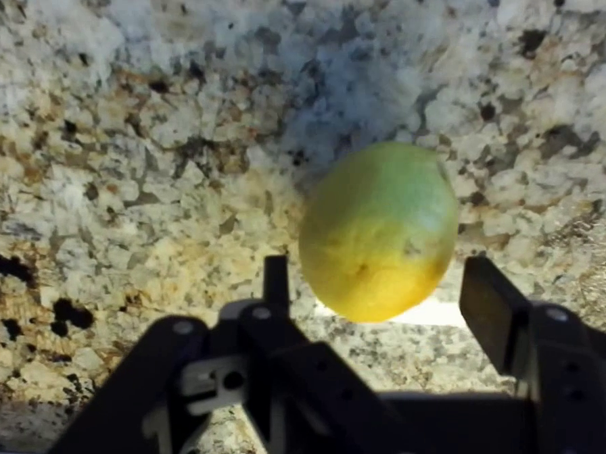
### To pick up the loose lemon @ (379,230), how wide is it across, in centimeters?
I'd say 5.4 cm.

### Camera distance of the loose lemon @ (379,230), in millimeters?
The camera is 158 mm from the loose lemon @ (379,230).

